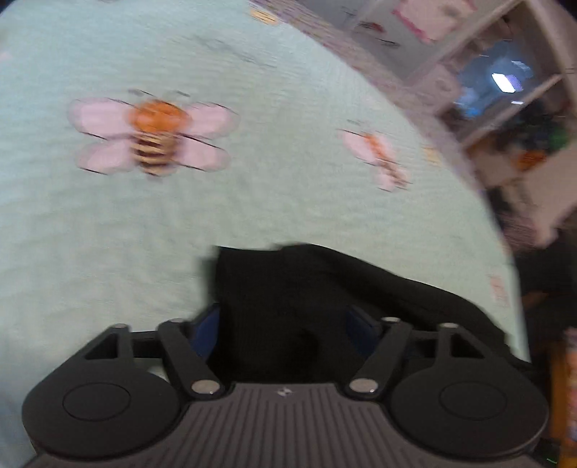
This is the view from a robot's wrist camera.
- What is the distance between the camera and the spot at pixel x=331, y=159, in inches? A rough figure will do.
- around 12 in
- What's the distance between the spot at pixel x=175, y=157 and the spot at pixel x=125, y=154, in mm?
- around 40 mm
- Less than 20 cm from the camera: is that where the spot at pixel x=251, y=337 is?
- yes
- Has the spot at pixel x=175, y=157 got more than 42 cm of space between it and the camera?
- no
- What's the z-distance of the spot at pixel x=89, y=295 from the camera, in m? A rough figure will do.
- around 0.11 m
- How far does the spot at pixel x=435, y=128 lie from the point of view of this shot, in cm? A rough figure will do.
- around 111 cm
